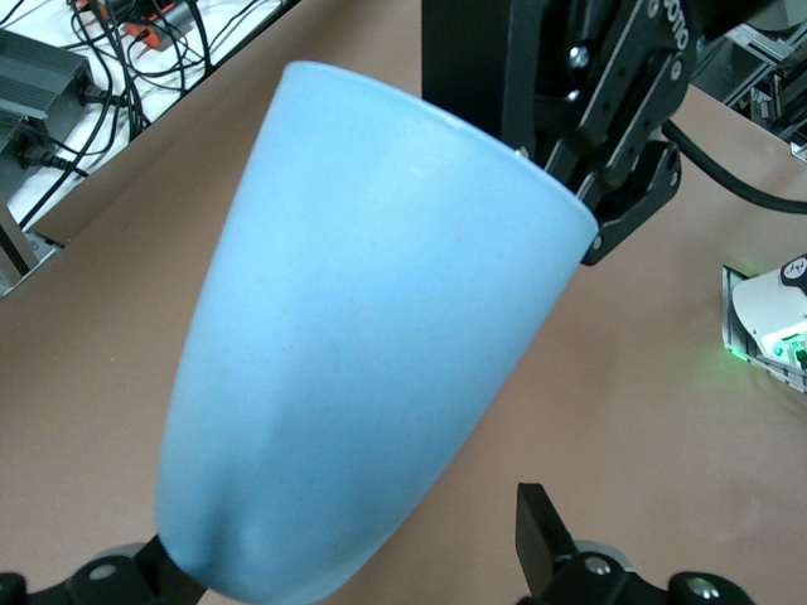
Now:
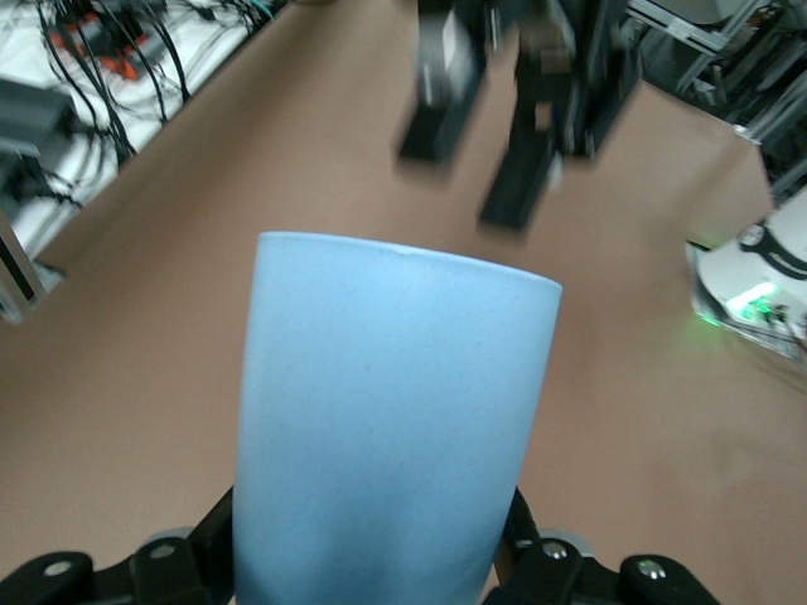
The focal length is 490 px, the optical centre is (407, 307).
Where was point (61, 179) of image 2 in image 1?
[69, 147]
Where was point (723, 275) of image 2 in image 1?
[758, 307]
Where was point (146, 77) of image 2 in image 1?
[169, 45]
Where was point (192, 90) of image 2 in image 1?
[215, 61]
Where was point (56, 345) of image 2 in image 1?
[44, 322]
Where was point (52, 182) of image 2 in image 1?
[60, 151]
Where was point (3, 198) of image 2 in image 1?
[4, 164]
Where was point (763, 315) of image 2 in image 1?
[795, 354]
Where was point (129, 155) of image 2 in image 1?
[142, 126]
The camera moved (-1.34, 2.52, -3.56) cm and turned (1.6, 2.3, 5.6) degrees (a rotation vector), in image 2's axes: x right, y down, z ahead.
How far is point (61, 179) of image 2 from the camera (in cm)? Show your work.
Match in image 1: (69, 147)
Lens distortion: small
Corrected for the turn = (69, 147) rotated by (-1.6, -2.3, -5.6) degrees = (28, 193)
Disparity in x = 28 - 61 = -33 px
Pixels from centre = 28 - 407 = -379 px
Depth = (focal length * move right - pixels from centre * move ahead) / disparity = (490 * (-1.34) - (-379) * (-3.56)) / (-33) = (-656.6 - 1349.24) / (-33) = -2005.84 / (-33) = 60.8 cm
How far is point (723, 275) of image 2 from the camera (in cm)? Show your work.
Match in image 1: (758, 307)
Lens distortion: small
Corrected for the turn = (758, 307) rotated by (-1.6, -2.3, -5.6) degrees = (728, 288)
Disparity in y = 288 - 275 = 13 px
Pixels from centre = 288 - 307 = -19 px
Depth = (focal length * move down - pixels from centre * move ahead) / disparity = (490 * 2.52 - (-19) * (-3.56)) / 13 = (1234.8 - 67.64) / 13 = 1167.16 / 13 = 89.8 cm
